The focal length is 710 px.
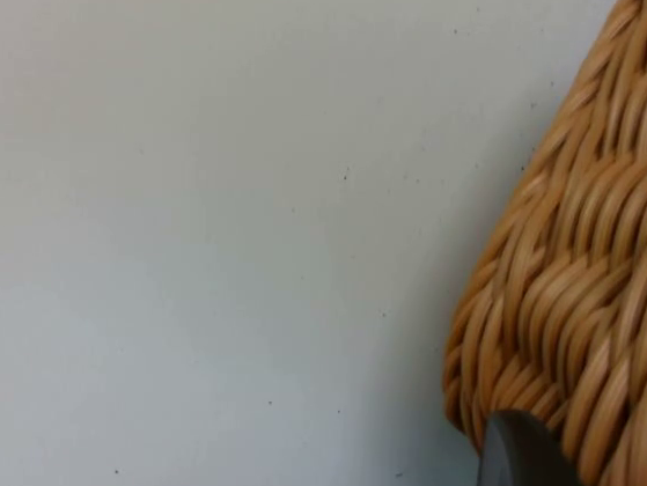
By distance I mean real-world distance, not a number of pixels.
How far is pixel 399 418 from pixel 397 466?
0.02m

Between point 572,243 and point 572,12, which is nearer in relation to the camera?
point 572,243

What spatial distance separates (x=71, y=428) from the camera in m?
0.19

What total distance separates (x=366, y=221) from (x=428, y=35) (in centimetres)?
6.2

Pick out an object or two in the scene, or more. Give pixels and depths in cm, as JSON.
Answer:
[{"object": "woven outer wall", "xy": [588, 303], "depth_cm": 13.9}]

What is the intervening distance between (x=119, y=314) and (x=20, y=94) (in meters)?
0.06

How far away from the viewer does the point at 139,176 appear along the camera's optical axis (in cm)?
18.5

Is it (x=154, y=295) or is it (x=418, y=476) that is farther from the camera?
(x=418, y=476)

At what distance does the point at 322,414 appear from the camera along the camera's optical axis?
0.23 m

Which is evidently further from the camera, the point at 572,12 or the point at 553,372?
the point at 572,12

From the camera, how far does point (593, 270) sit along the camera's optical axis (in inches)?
5.67

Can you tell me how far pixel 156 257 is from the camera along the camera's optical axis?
0.628 ft

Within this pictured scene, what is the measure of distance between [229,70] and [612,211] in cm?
10.5

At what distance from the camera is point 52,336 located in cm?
18.0

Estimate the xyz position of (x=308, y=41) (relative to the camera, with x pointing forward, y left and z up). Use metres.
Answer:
(0.206, 0.004, 0.058)

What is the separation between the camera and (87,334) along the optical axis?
0.18 meters

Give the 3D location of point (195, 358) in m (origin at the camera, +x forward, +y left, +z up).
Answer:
(0.202, 0.037, -0.033)

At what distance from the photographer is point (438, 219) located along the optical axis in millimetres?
242
